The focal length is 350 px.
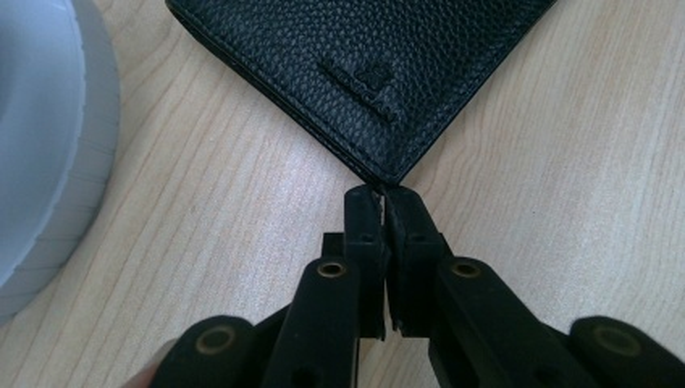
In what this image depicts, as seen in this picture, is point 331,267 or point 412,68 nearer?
point 331,267

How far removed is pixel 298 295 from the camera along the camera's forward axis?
0.215 ft

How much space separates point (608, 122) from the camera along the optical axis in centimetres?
11.6

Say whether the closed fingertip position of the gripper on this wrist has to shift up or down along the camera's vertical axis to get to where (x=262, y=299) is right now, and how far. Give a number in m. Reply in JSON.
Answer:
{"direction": "down", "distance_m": 0.026}

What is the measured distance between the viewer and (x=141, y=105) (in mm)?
120

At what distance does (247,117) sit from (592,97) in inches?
4.59

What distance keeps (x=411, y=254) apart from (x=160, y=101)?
0.100m

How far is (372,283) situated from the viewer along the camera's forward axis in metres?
0.079

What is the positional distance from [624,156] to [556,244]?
3.8cm

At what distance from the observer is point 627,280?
0.109 meters

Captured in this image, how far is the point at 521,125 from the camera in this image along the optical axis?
0.383ft

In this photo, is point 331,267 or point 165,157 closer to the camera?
point 331,267

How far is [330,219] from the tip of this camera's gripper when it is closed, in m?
0.014

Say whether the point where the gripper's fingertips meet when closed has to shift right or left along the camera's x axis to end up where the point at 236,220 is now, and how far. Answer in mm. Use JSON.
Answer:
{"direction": "left", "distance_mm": 44}

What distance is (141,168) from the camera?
117 mm

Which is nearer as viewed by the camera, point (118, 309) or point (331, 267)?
point (331, 267)

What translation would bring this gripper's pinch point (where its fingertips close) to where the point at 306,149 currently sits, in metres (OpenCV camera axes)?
(-0.022, -0.022, 0.003)

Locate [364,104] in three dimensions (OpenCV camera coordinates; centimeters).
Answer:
(0.6, -2.7, 10.6)

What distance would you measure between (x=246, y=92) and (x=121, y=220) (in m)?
0.059

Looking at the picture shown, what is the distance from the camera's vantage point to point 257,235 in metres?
0.114

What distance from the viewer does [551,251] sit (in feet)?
0.365

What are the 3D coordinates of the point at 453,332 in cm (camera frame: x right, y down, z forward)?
(2.0, 2.5, 6.4)

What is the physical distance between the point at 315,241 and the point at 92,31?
101mm

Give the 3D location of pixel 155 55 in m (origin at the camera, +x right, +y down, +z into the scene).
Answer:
(-0.066, -0.049, 0.122)

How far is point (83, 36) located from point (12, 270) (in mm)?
73
